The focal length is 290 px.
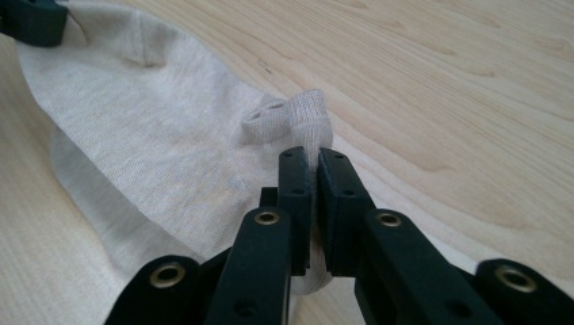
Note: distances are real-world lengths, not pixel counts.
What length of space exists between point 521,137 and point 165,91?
0.717ft

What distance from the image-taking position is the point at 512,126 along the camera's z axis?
193 mm

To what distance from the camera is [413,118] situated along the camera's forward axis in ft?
0.642

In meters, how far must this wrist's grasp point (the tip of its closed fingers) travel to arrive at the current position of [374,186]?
0.072

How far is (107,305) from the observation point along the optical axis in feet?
0.457

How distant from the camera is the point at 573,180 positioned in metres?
0.174

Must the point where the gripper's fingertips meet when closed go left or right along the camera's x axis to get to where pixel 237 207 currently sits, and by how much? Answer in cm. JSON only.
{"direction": "left", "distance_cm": 2.8}

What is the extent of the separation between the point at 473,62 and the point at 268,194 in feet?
0.714

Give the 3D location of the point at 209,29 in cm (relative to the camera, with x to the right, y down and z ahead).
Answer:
(-6.3, -11.0, 23.9)

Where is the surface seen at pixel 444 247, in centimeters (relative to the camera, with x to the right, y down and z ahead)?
(8.4, 4.4, 15.4)

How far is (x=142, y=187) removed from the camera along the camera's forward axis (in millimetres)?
113

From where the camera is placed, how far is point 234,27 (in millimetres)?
240

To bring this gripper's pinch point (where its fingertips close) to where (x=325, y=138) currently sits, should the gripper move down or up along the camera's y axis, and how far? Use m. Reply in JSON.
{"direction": "up", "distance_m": 0.017}

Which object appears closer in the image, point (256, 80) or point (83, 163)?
point (83, 163)

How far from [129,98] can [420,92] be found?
0.183 metres

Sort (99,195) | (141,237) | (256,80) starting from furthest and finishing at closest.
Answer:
(256,80), (99,195), (141,237)

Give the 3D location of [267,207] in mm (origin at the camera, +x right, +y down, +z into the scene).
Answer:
(-5, 11, 75)

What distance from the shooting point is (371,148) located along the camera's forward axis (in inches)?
7.23

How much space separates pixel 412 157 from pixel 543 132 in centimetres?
9.3

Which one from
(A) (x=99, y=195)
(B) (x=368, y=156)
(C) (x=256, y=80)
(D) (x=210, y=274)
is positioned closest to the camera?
(D) (x=210, y=274)

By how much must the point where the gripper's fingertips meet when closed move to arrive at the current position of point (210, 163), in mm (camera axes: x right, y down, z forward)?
(-41, -8, 14)

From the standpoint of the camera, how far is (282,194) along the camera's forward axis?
0.078m

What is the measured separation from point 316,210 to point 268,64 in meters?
0.156

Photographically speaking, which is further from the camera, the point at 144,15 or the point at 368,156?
the point at 368,156

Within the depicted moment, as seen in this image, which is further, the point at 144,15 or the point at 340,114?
the point at 340,114

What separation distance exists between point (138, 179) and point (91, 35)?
0.254 feet

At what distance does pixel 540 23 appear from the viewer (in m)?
0.246
